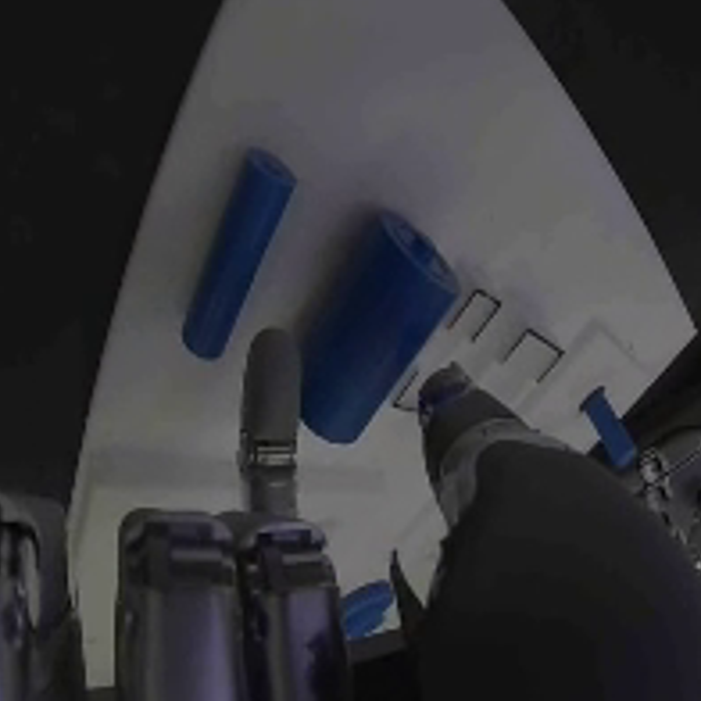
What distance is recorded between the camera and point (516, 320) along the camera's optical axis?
0.200 m

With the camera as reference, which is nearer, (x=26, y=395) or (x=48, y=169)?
(x=48, y=169)

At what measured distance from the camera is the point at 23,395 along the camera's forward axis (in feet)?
0.406

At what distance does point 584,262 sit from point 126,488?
203 mm

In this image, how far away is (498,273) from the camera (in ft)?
0.584

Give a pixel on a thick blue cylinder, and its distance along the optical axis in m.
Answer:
[380,323], 0.138 m

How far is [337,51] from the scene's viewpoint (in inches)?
4.30

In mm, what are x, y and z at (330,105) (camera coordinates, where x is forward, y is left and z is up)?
(116, 5, 49)

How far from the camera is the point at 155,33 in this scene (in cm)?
9.2

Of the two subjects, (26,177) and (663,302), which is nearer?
(26,177)

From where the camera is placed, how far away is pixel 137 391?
0.465 feet

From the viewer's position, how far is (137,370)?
137 millimetres

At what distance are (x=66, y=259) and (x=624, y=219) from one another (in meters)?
0.210

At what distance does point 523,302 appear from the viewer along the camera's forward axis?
0.639 feet

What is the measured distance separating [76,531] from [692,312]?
37.5 cm

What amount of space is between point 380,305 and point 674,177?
0.529ft

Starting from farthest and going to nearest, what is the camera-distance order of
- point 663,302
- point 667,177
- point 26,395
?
point 663,302, point 667,177, point 26,395

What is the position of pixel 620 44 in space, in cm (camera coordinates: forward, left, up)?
(13.9, -8.9, 8.7)
